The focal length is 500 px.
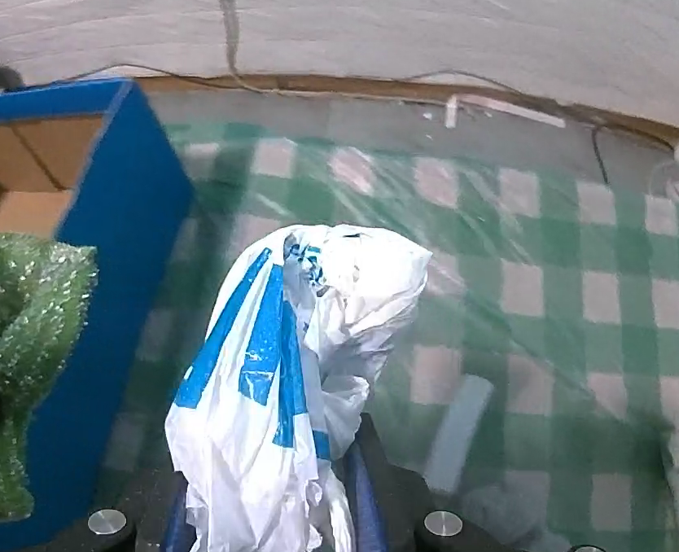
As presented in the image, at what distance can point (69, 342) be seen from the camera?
0.470 ft

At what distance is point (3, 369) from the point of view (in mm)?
134

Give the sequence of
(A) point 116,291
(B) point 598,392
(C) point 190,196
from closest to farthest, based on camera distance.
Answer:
(A) point 116,291
(B) point 598,392
(C) point 190,196

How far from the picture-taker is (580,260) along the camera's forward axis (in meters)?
0.314

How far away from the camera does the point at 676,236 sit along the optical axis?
31.2cm

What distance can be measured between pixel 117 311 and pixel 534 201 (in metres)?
0.275

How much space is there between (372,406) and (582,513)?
144mm

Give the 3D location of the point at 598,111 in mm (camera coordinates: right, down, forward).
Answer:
(499, -312, 832)

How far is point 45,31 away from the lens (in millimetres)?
838

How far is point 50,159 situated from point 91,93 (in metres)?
0.101

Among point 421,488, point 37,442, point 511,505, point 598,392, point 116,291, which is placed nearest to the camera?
point 421,488

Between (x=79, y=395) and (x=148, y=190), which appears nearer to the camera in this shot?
(x=79, y=395)

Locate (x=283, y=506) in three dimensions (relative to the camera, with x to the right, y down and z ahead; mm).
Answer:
(-9, 40, 80)

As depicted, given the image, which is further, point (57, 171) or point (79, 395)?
point (57, 171)

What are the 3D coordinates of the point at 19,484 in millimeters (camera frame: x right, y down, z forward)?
(-103, 68, 130)

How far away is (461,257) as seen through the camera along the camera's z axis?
0.317m

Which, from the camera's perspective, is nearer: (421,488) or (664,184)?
(421,488)

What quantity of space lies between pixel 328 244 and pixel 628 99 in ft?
3.061

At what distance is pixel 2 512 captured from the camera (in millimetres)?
125

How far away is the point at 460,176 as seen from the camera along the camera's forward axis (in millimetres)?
331

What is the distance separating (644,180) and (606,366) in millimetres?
686

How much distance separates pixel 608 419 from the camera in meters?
0.271

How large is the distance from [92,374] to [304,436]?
0.201m
